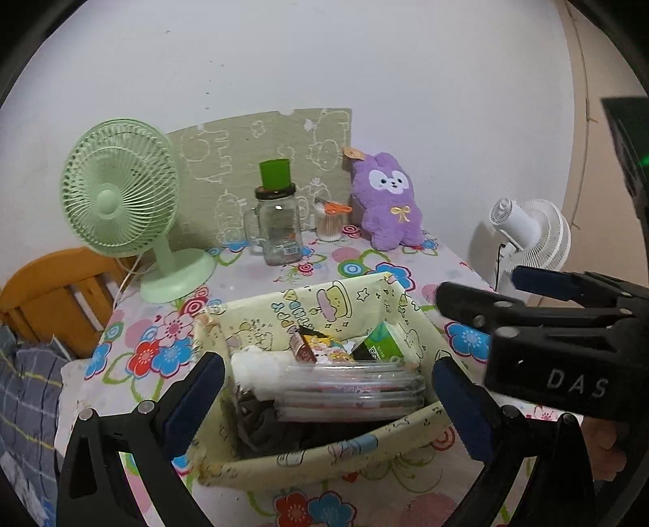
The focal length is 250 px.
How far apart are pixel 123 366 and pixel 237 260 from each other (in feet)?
0.99

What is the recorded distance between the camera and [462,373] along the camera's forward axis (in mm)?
89

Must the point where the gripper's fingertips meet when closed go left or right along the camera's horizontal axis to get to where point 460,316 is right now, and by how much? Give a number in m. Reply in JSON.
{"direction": "right", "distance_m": 0.060}

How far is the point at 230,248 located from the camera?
0.53 metres

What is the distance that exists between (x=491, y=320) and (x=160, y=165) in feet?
1.22

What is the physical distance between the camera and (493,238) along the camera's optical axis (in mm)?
767

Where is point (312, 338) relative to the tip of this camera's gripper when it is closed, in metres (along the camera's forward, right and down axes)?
(0.097, -0.013, 0.016)

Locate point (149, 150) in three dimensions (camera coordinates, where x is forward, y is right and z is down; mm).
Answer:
(227, -229, -173)

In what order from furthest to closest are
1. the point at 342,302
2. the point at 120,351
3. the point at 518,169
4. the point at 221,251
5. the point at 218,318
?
the point at 518,169, the point at 221,251, the point at 120,351, the point at 342,302, the point at 218,318

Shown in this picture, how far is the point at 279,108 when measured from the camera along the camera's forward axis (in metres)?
0.41

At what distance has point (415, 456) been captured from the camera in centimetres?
18.2

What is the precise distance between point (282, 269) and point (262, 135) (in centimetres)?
28.6

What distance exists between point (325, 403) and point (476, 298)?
0.12m

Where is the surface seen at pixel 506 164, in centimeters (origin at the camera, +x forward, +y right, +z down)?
(60.8, 60.8, -40.4)

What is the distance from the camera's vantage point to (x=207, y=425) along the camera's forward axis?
138 mm

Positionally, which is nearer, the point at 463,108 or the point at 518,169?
the point at 463,108

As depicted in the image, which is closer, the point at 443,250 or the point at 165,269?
the point at 165,269

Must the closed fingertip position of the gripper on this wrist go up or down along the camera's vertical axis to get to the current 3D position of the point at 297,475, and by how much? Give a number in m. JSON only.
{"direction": "down", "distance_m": 0.079}

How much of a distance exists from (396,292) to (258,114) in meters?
0.44

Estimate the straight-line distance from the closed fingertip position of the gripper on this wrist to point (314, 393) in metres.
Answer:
0.05

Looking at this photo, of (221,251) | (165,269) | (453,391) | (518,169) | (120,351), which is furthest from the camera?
(518,169)

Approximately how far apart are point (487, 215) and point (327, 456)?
2.863ft

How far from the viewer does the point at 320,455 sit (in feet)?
0.37

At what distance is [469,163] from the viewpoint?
583 millimetres

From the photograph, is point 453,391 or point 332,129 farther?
point 332,129

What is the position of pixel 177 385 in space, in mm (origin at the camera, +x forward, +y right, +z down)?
(77, -57, 39)

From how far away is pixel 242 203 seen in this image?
1.675 feet
